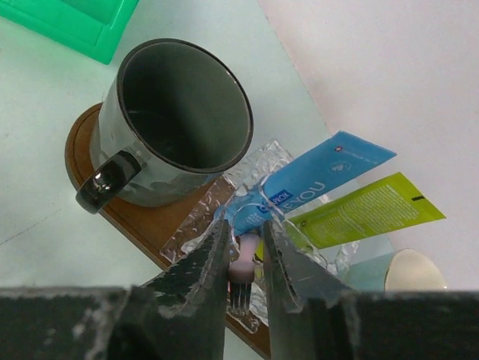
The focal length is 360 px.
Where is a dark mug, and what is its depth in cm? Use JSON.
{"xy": [174, 130], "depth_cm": 28.6}
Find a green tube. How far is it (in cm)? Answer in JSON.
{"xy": [387, 207], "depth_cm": 21.6}
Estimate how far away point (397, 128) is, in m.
0.44
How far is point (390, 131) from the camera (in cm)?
44.6
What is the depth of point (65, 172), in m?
0.27
